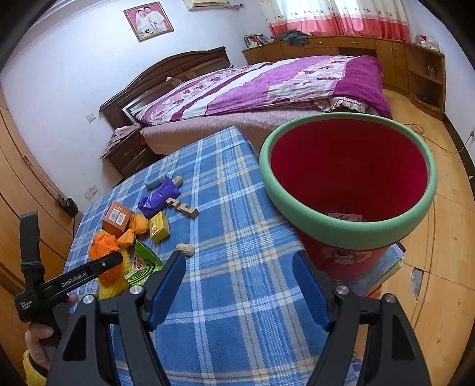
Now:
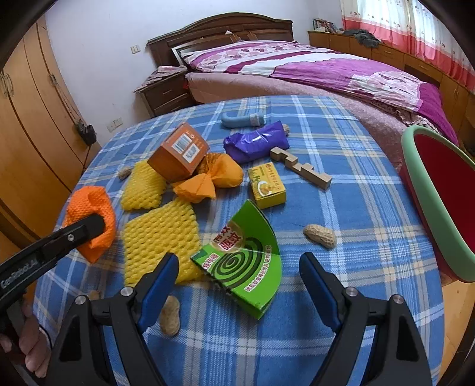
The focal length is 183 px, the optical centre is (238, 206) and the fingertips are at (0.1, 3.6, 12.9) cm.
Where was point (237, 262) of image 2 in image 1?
[141, 273]
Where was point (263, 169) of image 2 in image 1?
[155, 217]
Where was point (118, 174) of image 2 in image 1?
[92, 239]
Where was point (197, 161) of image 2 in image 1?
[125, 222]
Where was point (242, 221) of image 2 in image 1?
[139, 252]
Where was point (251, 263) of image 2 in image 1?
[147, 273]
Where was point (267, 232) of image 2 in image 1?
[152, 255]
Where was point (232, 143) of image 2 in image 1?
[141, 205]
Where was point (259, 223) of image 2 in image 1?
[146, 252]
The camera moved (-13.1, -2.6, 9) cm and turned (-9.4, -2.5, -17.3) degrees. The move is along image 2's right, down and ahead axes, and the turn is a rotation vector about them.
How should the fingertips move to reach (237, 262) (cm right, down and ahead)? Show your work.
In image 1: (141, 273)
Lens distortion: too large to triangulate
Depth by eye ≈ 12.4 cm
Right of the camera = (x − centre x) × depth ÷ focal length = (237 − 238) × 12.4 ÷ 183 = -0.1 cm
Down from the camera = (y − centre y) × depth ÷ focal length = (262 − 206) × 12.4 ÷ 183 = 3.8 cm
From the fingertips = (right, down, depth) − fingertips = (-0.1, 3.8, 12.4) − (0.1, 3.6, 12.9) = (-0.2, 0.2, -0.5) cm
If I closed now, would that point be between the fingertips? yes
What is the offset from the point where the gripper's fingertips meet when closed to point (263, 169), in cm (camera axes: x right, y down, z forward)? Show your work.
In image 1: (155, 217)
Lens distortion: too large to triangulate
Depth by eye ≈ 16.9 cm
Right of the camera = (x − centre x) × depth ÷ focal length = (263 − 238) × 16.9 ÷ 183 = 2.3 cm
Down from the camera = (y − centre y) × depth ÷ focal length = (169 − 206) × 16.9 ÷ 183 = -3.4 cm
From the fingertips = (right, down, depth) − fingertips = (2.3, -3.4, 16.9) − (0.1, 3.6, 12.9) = (2.2, -7.0, 4.0) cm
If I closed now, would that point be between the fingertips? no
